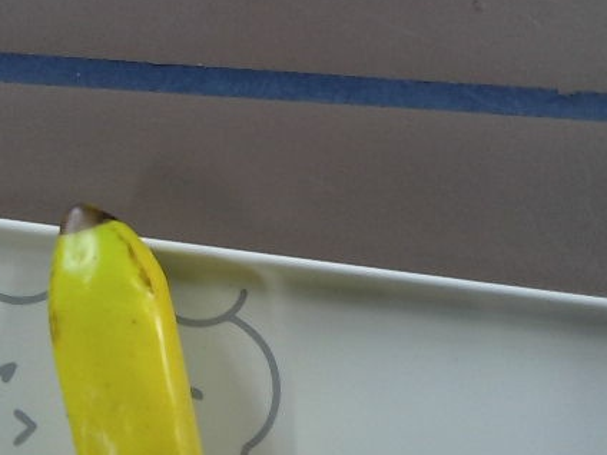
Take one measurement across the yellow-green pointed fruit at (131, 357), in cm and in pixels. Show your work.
True span ≈ 3.2 cm
Edge pixels: (57, 374), (180, 347)
Apparent span = √((180 − 57)² + (374 − 347)²) = 126 px
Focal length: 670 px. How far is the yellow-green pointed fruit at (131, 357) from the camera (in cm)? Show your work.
Depth = focal length × true span / apparent span = 670 × 3.2 / 126 = 17.0 cm
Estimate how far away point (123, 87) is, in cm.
21.7
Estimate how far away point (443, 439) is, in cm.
20.2
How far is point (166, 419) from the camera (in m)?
0.167
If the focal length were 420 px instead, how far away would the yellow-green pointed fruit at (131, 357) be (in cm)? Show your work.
Depth = focal length × true span / apparent span = 420 × 3.2 / 126 = 10.7 cm
